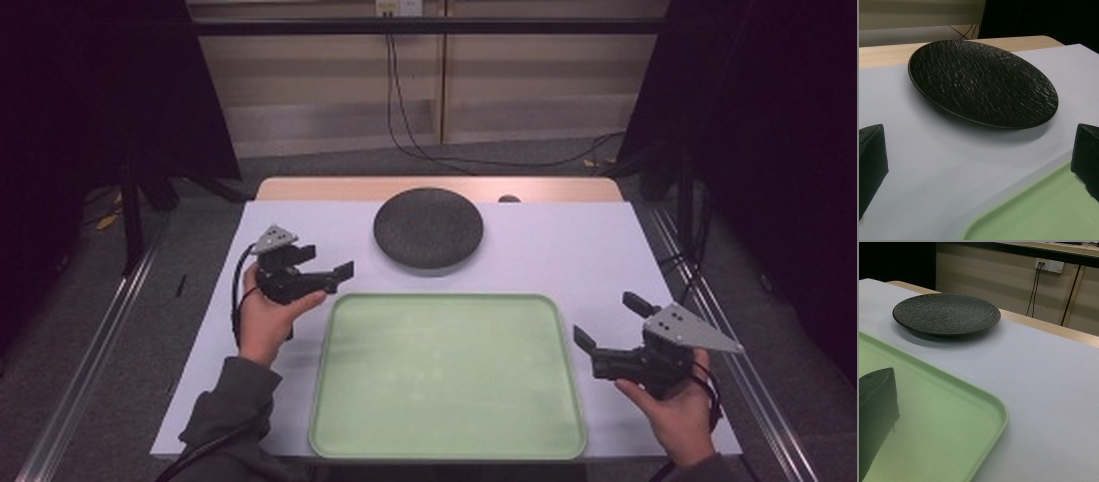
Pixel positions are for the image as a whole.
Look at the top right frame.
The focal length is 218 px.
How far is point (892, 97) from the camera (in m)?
0.259
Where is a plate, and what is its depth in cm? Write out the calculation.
Location: (983, 82)
Edge pixels: (910, 60), (1057, 109)
Apparent size = sqrt((1057 - 910)**2 + (109 - 60)**2) = 155 px
Real size ~ 20.2 cm
Depth = focal length * real size / apparent size = 218 * 20.2 / 155 = 28.4 cm
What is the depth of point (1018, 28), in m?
1.537
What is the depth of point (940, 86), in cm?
27.7
